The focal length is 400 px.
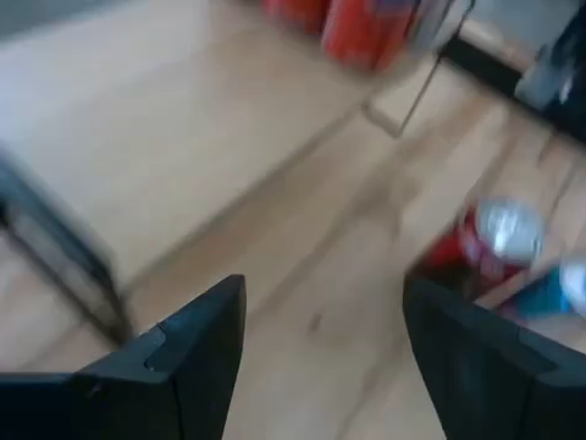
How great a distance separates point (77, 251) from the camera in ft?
0.533

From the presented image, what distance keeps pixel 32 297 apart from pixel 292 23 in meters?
0.309

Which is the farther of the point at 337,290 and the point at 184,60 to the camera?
the point at 337,290

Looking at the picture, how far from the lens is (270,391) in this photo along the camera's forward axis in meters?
0.314

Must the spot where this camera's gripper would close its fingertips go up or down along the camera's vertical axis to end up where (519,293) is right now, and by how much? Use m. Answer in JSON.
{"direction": "down", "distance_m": 0.036}

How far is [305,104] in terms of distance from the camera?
0.289 m

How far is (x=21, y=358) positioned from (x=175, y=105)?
22.3 centimetres

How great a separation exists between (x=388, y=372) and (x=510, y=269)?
0.134 metres

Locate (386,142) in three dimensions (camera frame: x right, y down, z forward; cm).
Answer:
(11.8, -9.7, 50.0)

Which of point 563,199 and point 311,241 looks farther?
point 563,199

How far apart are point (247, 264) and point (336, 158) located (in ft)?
0.583

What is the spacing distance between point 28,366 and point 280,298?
0.664 feet

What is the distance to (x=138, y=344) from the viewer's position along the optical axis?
6.7 cm

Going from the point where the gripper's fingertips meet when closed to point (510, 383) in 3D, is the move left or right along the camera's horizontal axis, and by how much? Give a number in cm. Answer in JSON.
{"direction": "right", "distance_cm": 2.6}

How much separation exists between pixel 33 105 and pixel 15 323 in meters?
0.175

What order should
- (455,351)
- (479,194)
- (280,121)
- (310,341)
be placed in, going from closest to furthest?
(455,351) → (280,121) → (310,341) → (479,194)

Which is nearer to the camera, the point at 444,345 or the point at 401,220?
the point at 444,345

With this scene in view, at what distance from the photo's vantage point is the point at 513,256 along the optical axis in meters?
0.281

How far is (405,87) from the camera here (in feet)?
1.872

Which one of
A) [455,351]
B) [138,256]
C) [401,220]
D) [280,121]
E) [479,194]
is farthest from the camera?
[479,194]

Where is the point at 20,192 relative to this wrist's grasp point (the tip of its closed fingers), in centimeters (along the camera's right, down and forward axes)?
(-13.3, -3.3, 6.8)

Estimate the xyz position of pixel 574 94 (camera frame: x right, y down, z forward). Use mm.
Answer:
(396, -176, 556)

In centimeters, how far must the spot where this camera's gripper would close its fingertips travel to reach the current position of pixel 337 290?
27.2

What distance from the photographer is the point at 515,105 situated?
597 millimetres

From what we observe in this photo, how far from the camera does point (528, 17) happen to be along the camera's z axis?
738 mm

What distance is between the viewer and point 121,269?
0.194 meters

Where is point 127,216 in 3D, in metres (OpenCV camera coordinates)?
(-0.089, -0.002, 0.211)
